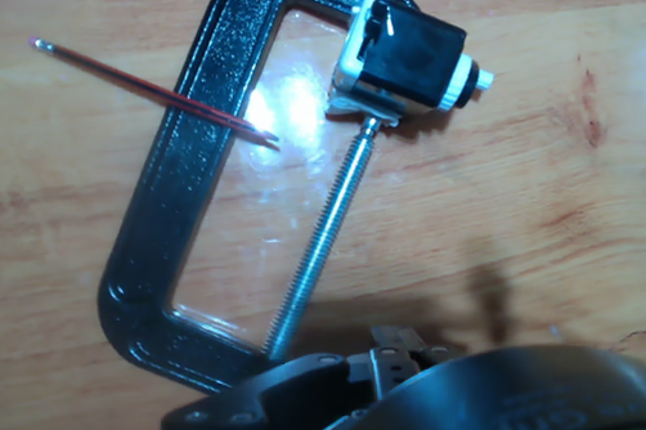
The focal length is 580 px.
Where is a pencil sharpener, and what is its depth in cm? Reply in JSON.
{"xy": [406, 74], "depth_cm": 30.5}
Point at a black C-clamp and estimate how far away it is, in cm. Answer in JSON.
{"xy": [169, 344], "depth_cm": 37.7}
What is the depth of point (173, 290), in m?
0.39
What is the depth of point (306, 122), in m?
0.39
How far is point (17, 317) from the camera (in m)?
0.39
